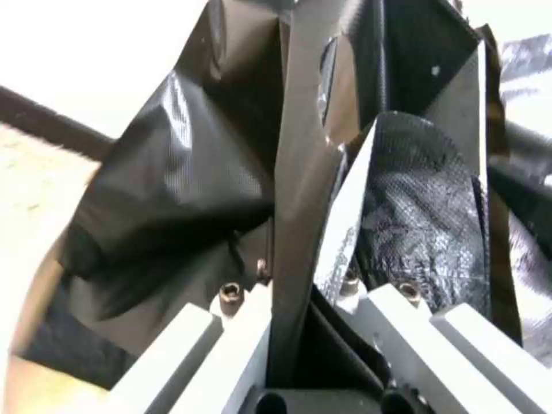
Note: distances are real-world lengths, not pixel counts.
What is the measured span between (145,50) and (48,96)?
0.174 meters

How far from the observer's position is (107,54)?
0.448 m

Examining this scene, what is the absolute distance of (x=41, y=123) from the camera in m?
0.475

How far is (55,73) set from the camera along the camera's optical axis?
1.470 feet

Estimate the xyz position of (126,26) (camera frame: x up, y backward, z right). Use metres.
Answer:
(0.213, -0.430, -0.229)

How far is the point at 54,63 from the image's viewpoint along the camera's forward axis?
44.1 centimetres

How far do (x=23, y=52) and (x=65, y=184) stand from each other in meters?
0.157

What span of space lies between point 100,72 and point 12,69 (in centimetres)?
12.0

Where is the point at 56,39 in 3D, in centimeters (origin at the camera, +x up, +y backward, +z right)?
(19.5, -42.5, -33.3)

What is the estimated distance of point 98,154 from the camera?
1.718 ft

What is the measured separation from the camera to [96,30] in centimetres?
42.7

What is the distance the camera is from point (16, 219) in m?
0.403

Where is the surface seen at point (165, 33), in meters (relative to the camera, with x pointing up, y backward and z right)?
(0.210, -0.442, -0.173)

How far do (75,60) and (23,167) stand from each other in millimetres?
152

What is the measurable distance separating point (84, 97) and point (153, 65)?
128mm

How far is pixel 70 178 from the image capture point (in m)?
0.481

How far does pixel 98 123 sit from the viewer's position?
19.77 inches

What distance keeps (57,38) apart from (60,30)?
0.035 feet
